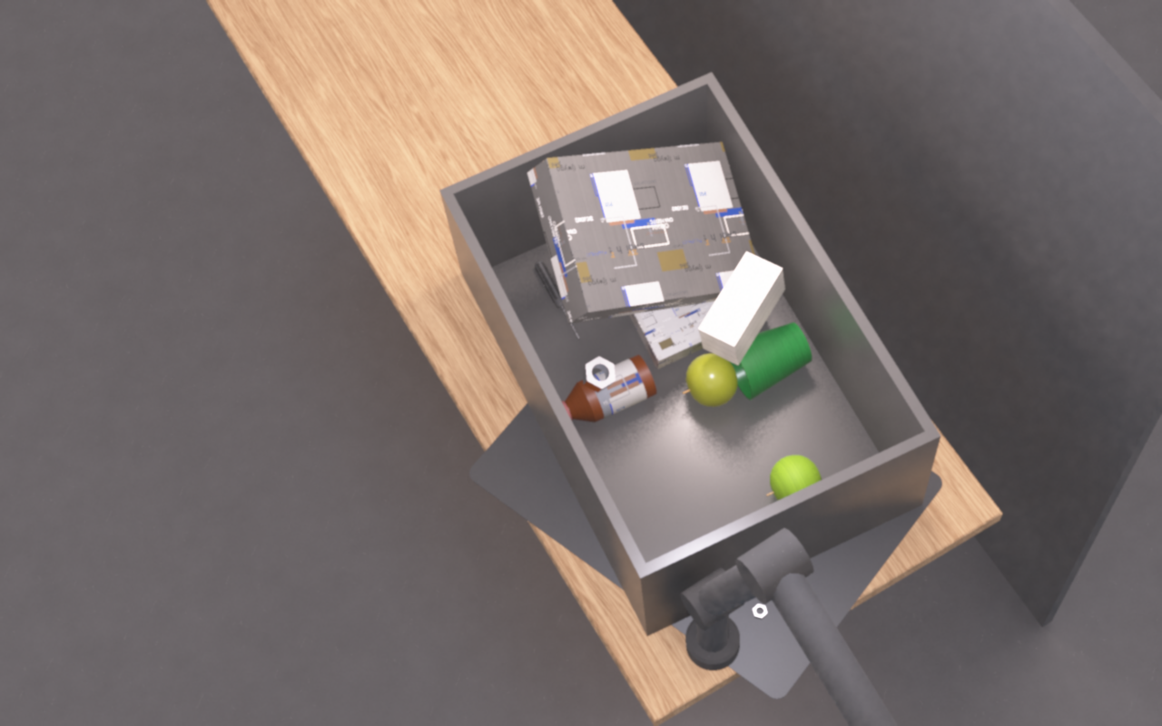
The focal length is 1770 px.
1. Give me the range from the camera to the screwdriver at pixel (551, 288). In cm, please. No need to be exact. Leave out the unit.
248
2. Which is more close to camera, the block at pixel (742, 308) or the spot at (156, 498)?
block at pixel (742, 308)
3. distance camera the bottle at pixel (613, 397)
In cm, please. No need to be exact. Leave out the unit.
235
